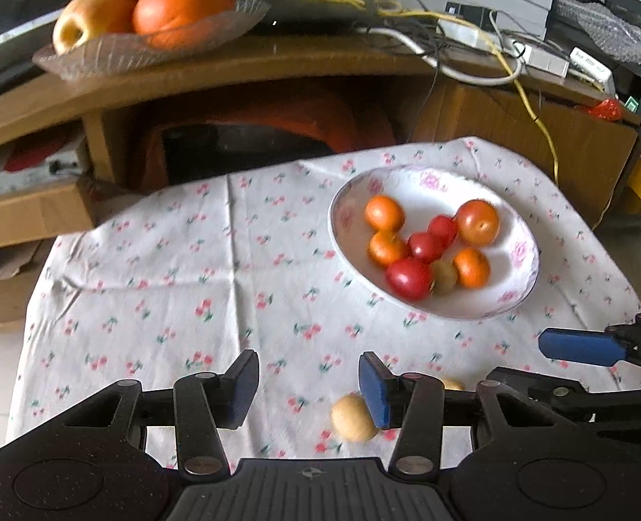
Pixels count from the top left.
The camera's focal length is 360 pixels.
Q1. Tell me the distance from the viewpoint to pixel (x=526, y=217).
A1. 35.3 cm

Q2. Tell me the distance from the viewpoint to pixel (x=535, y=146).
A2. 42.3 cm

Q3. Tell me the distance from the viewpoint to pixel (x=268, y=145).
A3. 43.3 cm

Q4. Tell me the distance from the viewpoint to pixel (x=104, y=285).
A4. 26.2 cm

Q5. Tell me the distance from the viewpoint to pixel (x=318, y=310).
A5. 26.3 cm

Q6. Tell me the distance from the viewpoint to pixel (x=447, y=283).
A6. 25.8 cm

